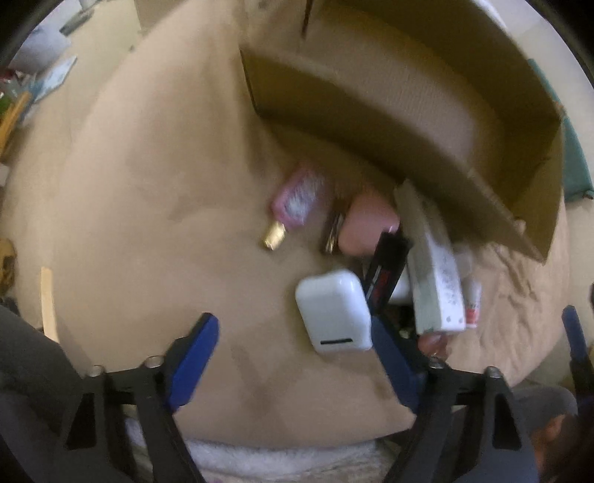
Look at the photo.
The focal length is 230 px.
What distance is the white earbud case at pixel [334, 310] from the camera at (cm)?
Estimated at 13.2 cm.
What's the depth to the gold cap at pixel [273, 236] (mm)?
About 144 mm from the camera.
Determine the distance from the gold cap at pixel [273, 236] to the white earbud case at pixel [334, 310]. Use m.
0.059 m
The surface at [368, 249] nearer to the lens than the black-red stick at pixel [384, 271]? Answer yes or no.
no
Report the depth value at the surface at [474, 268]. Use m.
Approximately 0.197 m.
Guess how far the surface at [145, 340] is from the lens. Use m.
The camera is 0.122 m from the surface at [145, 340].
